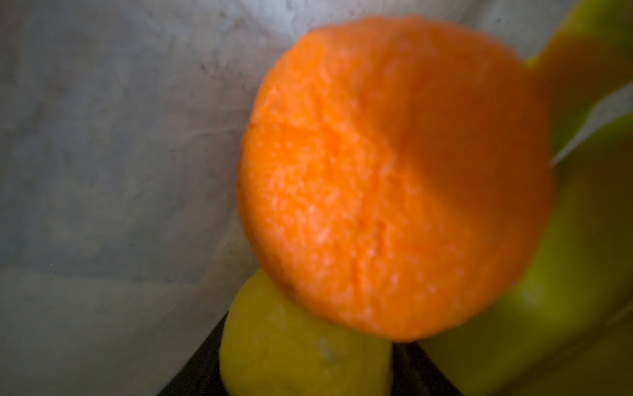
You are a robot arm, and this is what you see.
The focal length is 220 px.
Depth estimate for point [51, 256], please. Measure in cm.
Measured from the camera, point [51, 256] is 6.4 centimetres away.
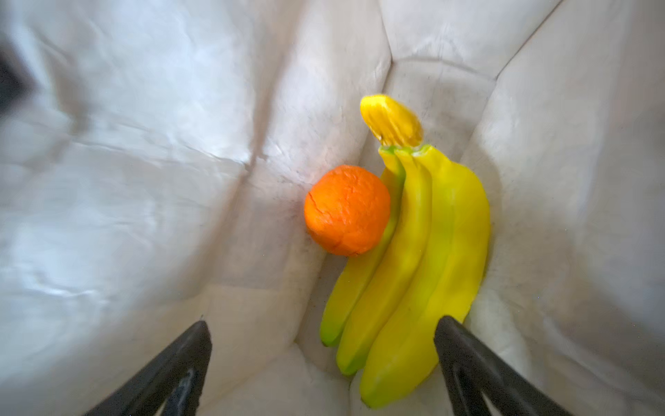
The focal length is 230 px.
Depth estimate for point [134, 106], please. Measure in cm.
Measured from the camera, point [134, 106] is 10.9 centimetres away.
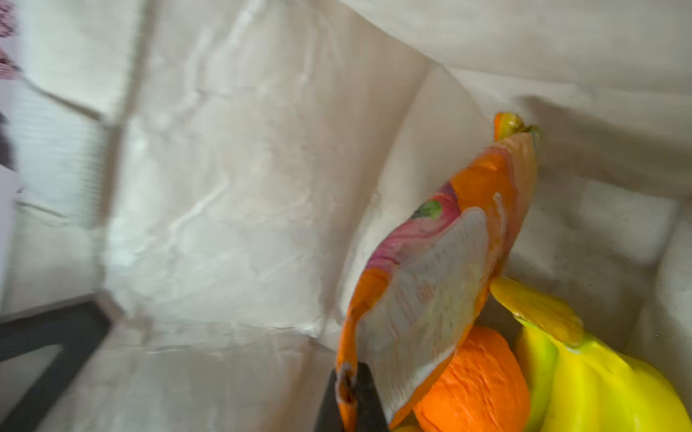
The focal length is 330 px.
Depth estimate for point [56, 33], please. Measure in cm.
Measured from the camera, point [56, 33] is 7.8 centimetres away.
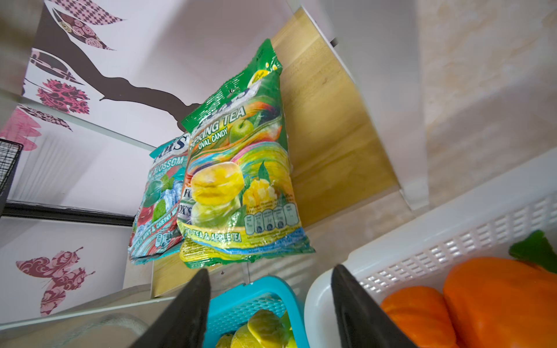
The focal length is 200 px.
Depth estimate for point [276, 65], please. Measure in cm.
Measured from the camera, point [276, 65] is 16.8 centimetres away.
